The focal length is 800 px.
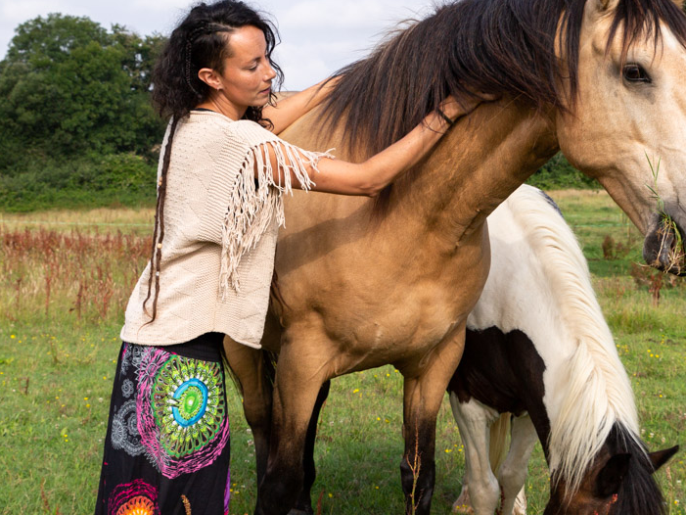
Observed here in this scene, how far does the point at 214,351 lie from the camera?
2603 mm

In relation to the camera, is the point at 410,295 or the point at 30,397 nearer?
the point at 410,295

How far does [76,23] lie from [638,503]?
50525mm

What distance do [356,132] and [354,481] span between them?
8.65ft

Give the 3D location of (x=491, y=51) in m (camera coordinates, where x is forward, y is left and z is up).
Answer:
(2.30, -0.44, 0.60)

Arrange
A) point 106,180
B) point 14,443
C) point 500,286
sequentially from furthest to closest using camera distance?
point 106,180, point 14,443, point 500,286

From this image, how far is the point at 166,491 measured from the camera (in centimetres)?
247

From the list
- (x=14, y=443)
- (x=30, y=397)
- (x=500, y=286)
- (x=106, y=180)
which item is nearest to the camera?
(x=500, y=286)

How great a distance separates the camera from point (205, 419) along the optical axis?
2.53 meters

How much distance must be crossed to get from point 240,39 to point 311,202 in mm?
659

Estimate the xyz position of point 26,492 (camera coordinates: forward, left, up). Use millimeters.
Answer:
(4471, 1655, -1252)

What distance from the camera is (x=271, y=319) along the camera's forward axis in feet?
10.6

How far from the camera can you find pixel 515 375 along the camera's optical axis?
3.37 m

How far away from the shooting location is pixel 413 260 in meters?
2.70

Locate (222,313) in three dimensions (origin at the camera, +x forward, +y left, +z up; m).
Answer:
(2.51, 0.36, -0.17)

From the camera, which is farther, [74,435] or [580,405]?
[74,435]

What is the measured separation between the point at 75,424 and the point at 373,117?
3.93m

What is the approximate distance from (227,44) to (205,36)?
0.07m

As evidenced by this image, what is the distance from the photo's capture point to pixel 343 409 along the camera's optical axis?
20.6ft

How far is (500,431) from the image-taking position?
13.4 feet

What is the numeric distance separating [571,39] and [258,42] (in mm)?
948

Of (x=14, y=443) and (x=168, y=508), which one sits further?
(x=14, y=443)

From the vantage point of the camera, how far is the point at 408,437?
3.16m
